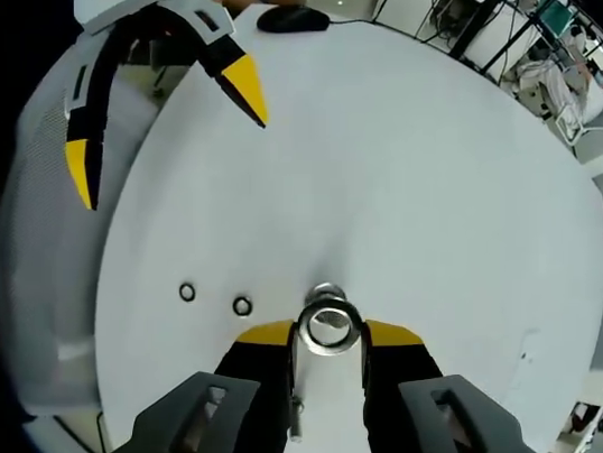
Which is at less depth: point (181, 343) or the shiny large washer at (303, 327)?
The shiny large washer at (303, 327).

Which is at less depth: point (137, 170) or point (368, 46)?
Point (137, 170).

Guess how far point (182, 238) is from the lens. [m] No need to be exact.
About 0.21m.

